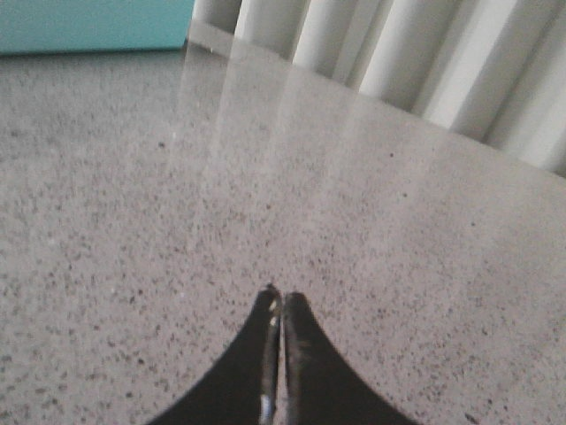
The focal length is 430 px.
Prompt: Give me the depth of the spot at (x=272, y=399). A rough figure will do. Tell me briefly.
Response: The depth of the spot at (x=272, y=399) is 0.08 meters.

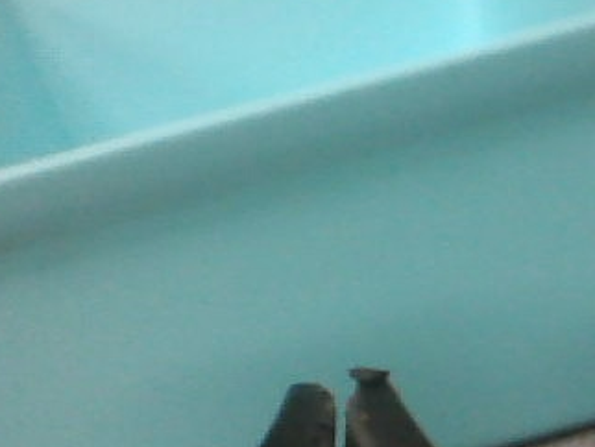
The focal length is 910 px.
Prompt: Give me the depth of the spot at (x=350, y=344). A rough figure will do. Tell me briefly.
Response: The depth of the spot at (x=350, y=344) is 0.18 meters.

